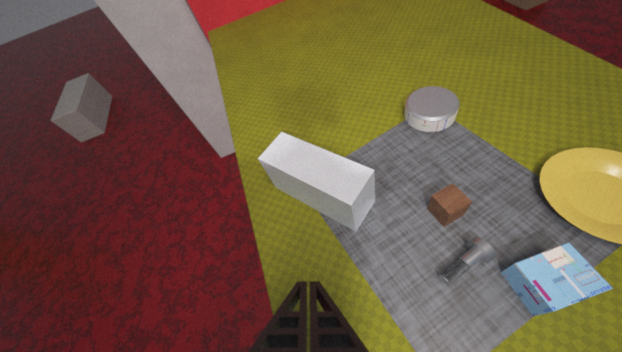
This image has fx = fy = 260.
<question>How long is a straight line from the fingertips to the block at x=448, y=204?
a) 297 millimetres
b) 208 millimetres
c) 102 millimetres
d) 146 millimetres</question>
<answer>a</answer>
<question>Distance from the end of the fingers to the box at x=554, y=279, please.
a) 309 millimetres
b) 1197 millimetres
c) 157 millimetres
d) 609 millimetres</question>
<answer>a</answer>
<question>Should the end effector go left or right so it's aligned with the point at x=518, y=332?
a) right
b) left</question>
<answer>a</answer>
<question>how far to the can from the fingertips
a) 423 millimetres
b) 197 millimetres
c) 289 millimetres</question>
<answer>a</answer>
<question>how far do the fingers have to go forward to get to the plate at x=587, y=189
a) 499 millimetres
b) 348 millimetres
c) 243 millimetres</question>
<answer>c</answer>
